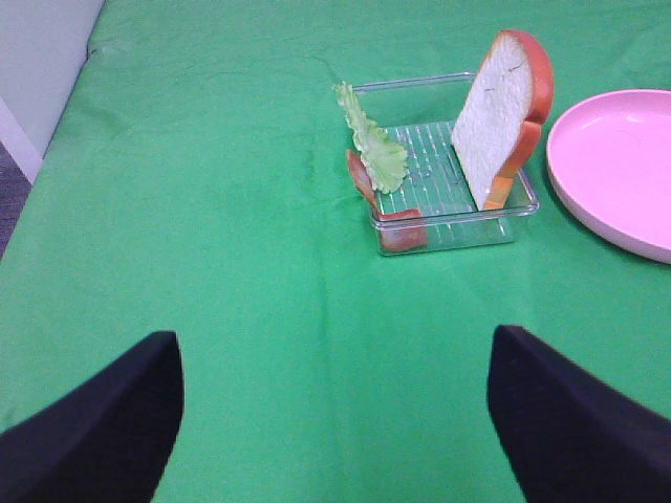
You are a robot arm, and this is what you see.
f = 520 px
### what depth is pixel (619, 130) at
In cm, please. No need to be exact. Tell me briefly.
Close to 52 cm.

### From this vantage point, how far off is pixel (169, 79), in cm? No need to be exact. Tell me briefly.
Around 64 cm.

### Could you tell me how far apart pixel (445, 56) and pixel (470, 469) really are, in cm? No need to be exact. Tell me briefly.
Just about 48 cm.

